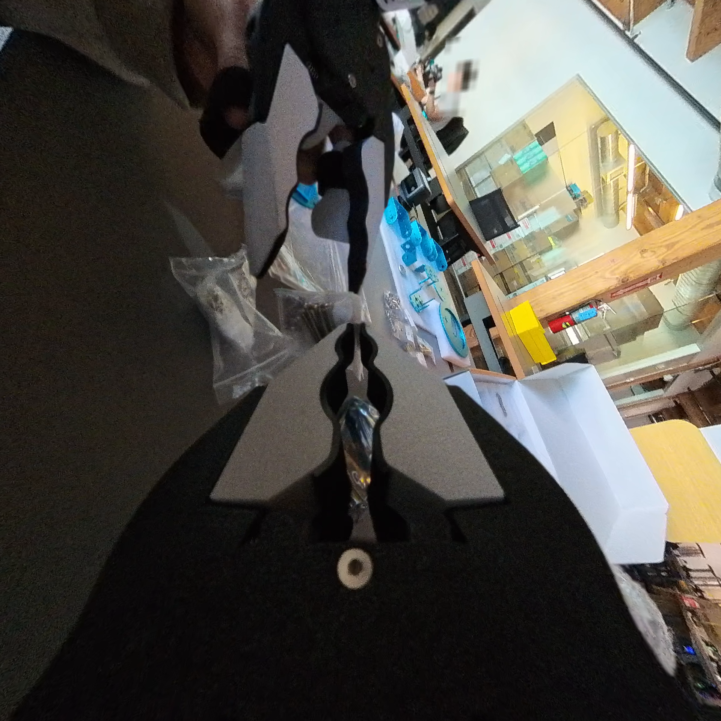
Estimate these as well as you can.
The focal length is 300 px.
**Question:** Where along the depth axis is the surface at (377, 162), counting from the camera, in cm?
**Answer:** 19.5 cm.

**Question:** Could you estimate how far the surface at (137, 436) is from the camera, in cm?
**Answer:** 15.8 cm.

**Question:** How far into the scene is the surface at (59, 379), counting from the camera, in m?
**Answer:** 0.143 m.

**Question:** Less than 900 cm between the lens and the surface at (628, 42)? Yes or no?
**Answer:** Yes.

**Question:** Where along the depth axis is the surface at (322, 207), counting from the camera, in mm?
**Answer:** 219 mm.

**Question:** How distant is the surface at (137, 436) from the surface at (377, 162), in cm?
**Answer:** 21.3 cm.

